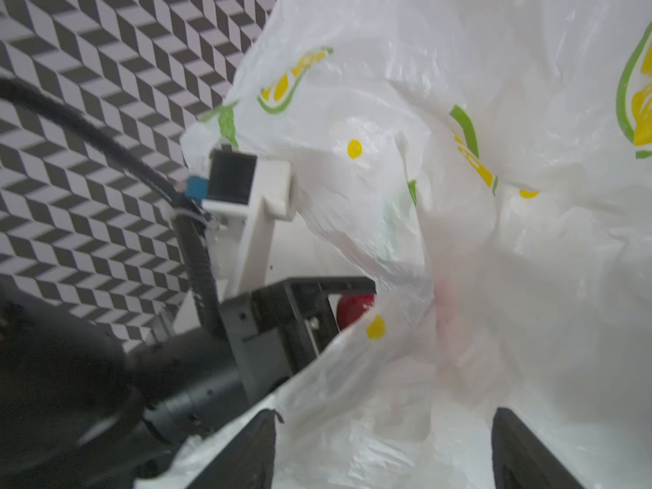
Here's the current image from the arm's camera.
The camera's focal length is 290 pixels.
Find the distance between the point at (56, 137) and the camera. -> 0.411 meters
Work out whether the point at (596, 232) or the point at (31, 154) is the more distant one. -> The point at (31, 154)
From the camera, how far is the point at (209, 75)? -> 0.466 meters
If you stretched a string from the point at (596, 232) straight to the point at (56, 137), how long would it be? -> 0.566 meters
